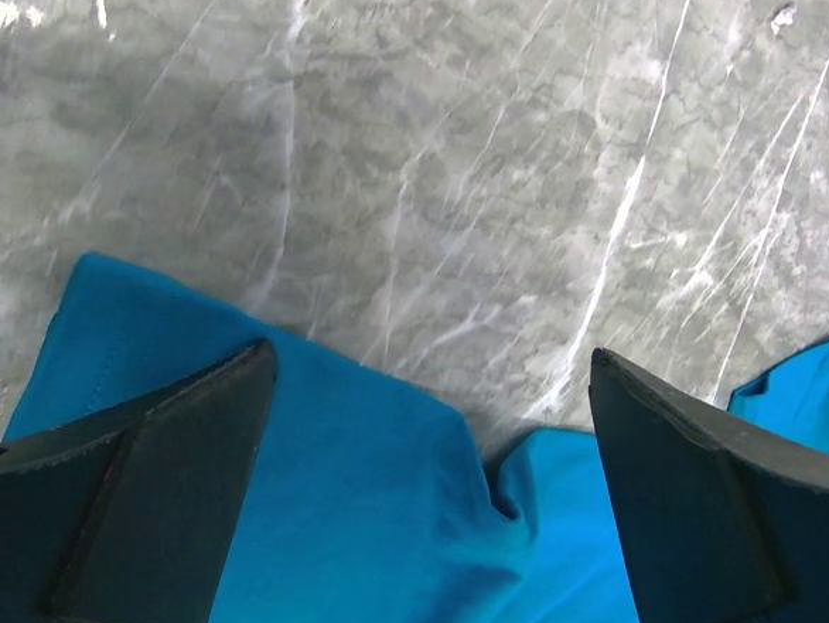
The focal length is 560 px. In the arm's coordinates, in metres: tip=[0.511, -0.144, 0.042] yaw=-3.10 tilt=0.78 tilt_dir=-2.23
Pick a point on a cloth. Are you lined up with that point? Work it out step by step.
Cloth: pixel (375, 523)
Going straight down, the gripper lands at: (387, 328)
Gap right in the picture ~ -0.005 m
Gap up in the picture ~ -0.074 m
Picture right, in the arm's axes = (cos(yaw), sin(yaw)) = (cos(-3.10), sin(-3.10)) = (-0.999, -0.042)
Picture up, in the arm's axes = (-sin(yaw), cos(yaw)) = (0.042, -0.999)
Move = gap right * picture right + gap up * picture up = -0.005 * (-0.999, -0.042) + (-0.074) * (0.042, -0.999) = (0.002, 0.074) m
Target = tip + move = (0.511, -0.144) + (0.002, 0.074) = (0.513, -0.070) m
Length of the move = sqrt(0.002**2 + 0.074**2) = 0.074 m
Lined up (within 0.02 m)? 0.074 >= 0.02, so no
